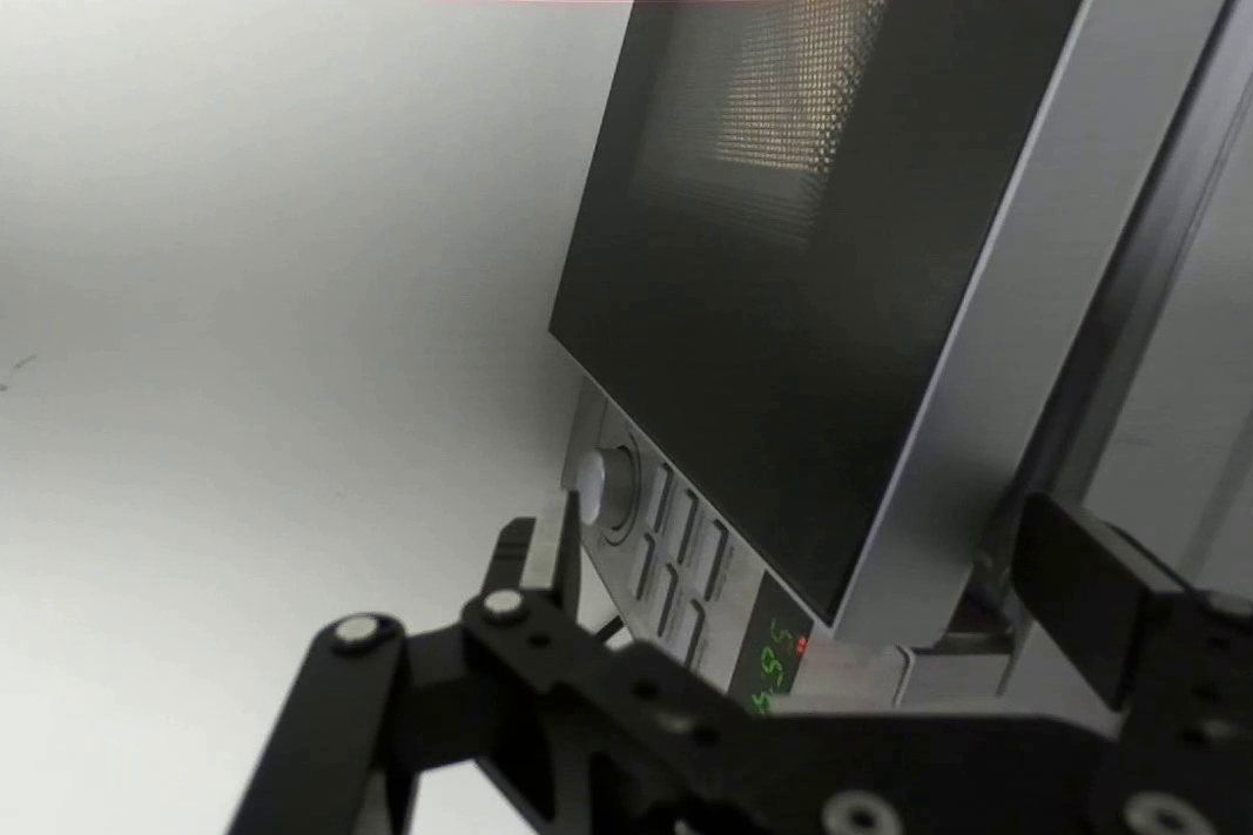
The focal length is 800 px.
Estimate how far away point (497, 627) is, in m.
0.11
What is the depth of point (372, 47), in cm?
31.5
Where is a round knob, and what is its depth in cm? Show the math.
Pixel: (604, 477)
Opposite edges: (602, 450), (609, 527)
Span in the image = √((609 - 602)² + (527 - 450)²) = 77 px
Real span ≈ 3.0 cm
Depth = focal length × real span / span in the image = 800 × 3.0 / 77 = 31.2 cm
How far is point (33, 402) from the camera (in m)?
0.32
